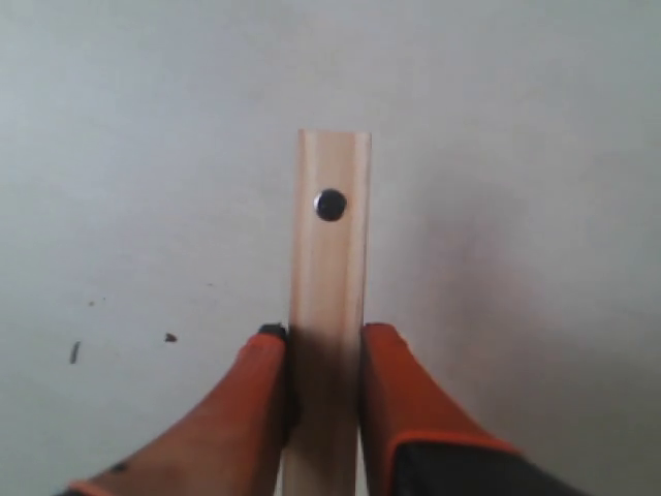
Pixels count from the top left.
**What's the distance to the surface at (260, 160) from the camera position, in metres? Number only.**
0.18

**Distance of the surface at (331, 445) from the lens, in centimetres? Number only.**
10

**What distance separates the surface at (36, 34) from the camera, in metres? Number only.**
0.18

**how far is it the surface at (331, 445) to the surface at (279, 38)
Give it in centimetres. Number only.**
13

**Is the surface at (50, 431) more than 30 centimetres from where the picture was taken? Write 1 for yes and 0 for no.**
0

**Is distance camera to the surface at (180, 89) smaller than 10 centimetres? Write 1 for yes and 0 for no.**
0

